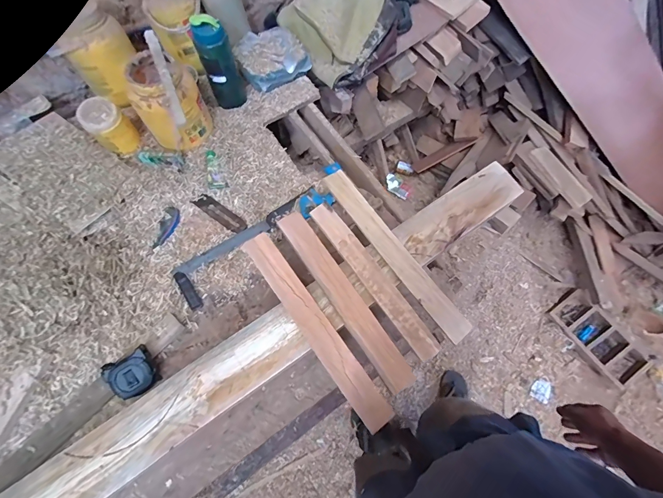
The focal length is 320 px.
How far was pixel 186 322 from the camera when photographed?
73.2 centimetres

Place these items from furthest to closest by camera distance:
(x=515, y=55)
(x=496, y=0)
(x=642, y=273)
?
(x=642, y=273), (x=515, y=55), (x=496, y=0)

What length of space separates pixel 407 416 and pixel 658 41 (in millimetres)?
1930

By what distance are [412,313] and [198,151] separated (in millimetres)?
705

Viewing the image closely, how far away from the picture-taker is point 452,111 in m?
1.410

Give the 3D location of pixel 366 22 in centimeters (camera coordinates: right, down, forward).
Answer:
(11.1, -70.8, 101.8)

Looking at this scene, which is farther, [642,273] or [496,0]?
[642,273]

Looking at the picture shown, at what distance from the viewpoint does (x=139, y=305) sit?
0.737 metres

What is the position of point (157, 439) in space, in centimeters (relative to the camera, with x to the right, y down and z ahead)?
(-31.0, 33.8, 57.9)

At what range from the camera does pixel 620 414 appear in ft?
4.211

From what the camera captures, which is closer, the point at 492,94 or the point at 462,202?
the point at 462,202

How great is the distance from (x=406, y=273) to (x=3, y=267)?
854 mm

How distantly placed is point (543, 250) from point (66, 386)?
1.772m

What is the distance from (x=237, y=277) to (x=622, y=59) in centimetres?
183.0

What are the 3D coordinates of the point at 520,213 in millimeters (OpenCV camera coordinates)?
(805, -149, 1386)

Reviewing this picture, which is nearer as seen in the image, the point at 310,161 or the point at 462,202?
the point at 462,202

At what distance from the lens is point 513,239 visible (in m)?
1.436

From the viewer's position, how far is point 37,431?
2.130ft

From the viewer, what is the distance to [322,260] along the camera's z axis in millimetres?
674

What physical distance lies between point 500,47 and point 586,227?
0.822 m

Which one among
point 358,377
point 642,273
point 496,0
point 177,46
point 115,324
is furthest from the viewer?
point 642,273

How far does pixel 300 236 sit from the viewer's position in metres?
0.684

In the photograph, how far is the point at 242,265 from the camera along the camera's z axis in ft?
2.584
